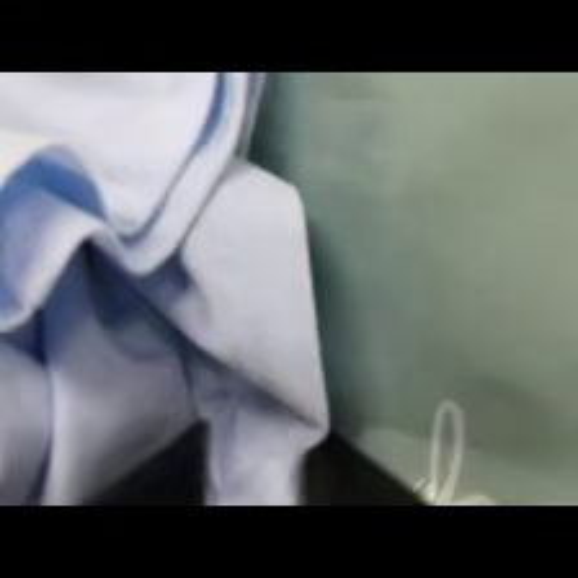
* **range to the spot at x=558, y=406:** 130mm
* **range the spot at x=522, y=246 to the spot at x=545, y=470:** 53mm
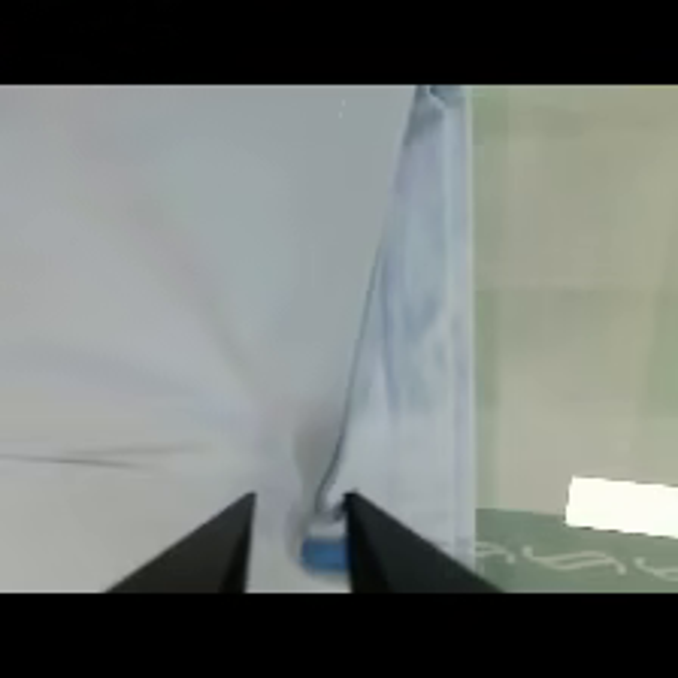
* **range to the spot at x=83, y=452:** 284mm
* **range the spot at x=83, y=452 to the spot at x=62, y=513:** 40mm
